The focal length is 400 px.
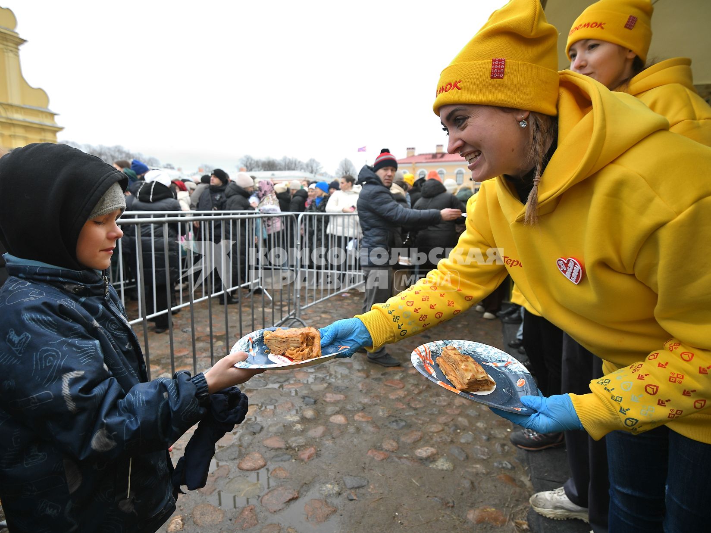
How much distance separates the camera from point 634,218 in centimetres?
127

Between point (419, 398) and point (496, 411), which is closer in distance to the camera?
point (496, 411)

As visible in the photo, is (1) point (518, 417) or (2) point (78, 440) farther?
(1) point (518, 417)

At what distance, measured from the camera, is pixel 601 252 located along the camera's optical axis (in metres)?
1.35

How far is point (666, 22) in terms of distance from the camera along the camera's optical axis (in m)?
4.01

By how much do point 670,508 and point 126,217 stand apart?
6346mm

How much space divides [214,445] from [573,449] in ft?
7.08

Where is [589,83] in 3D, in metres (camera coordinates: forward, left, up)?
(1.47, -0.82, 0.65)

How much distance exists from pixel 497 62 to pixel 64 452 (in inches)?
77.0

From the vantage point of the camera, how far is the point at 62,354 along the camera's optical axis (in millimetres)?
1178

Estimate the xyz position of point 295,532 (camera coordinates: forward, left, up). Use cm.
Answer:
(238, 36, -160)

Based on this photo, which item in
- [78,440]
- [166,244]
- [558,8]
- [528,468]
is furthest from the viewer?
[558,8]

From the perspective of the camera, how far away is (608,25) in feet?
7.87

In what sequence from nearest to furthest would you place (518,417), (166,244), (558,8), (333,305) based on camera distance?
1. (518,417)
2. (166,244)
3. (558,8)
4. (333,305)

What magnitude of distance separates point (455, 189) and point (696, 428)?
947cm

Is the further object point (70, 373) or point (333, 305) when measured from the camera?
point (333, 305)

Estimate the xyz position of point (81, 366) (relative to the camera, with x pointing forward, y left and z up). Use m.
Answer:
(1.19, 0.84, -0.31)

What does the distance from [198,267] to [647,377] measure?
6.06 metres

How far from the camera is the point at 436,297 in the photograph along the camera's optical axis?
2.15 meters

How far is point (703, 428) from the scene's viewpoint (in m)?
1.43

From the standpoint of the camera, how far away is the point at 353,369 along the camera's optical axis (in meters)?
4.80

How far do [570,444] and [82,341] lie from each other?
2.70 metres

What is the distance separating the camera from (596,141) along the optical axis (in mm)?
1289
